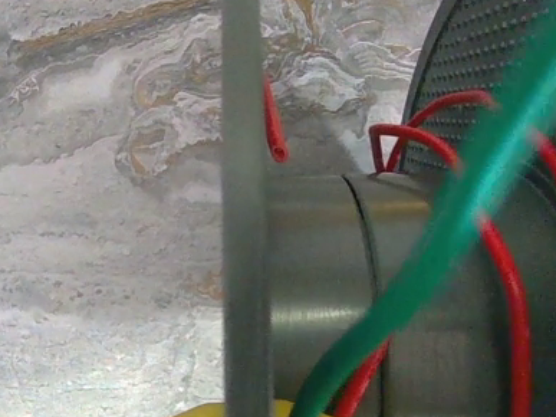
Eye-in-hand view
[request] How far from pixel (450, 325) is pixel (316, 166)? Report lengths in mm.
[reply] 130 mm.
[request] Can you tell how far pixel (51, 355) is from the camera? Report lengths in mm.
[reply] 235 mm.
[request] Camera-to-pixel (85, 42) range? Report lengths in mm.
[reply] 222 mm.
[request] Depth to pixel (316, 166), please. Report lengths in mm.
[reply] 234 mm.
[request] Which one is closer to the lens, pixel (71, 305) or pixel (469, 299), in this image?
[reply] Pixel (469, 299).
